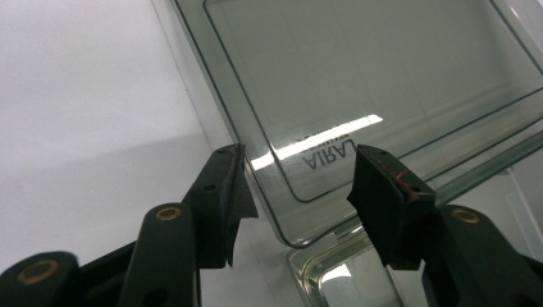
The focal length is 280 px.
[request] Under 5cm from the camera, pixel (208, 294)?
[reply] No.
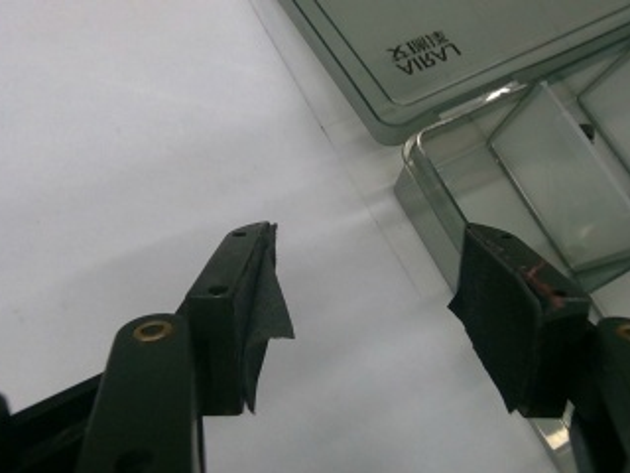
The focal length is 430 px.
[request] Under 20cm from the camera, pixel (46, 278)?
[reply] Yes.
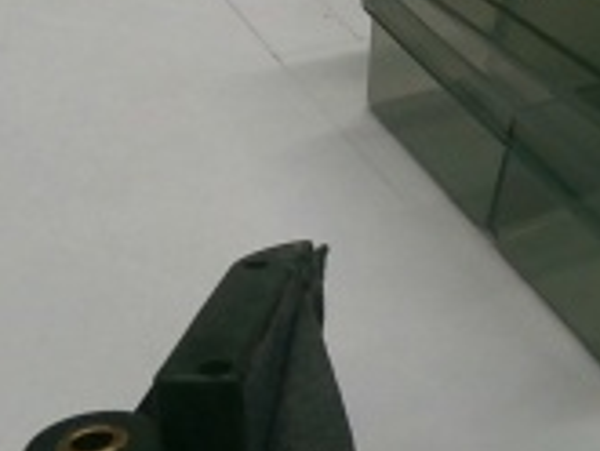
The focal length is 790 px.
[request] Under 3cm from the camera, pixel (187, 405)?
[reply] No.
